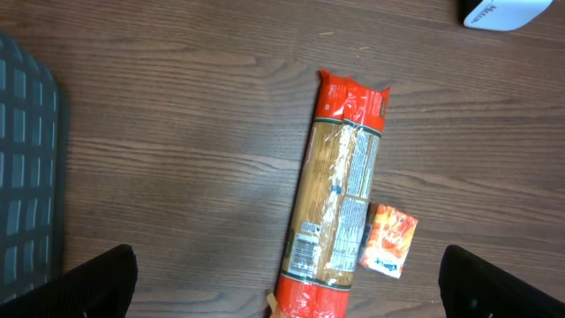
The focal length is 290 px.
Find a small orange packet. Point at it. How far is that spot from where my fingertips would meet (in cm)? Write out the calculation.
Where the fingertips would meet: at (281, 261), depth ≈ 9.5 cm
Small orange packet: at (391, 225), depth ≈ 33.3 cm
Forward = object depth - fingertip depth = 33.3 - 9.5 = 23.8 cm
Right of the fingertips ≈ 12.5 cm
Down from the fingertips ≈ 4.2 cm
Total distance = √(forward² + right² + down²) = √(23.8² + 12.5² + 4.2²) = 27.2 cm
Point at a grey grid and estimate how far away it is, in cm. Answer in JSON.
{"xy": [28, 87], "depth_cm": 24.4}
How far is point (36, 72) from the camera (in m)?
0.258
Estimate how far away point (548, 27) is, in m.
0.416
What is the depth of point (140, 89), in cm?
33.8
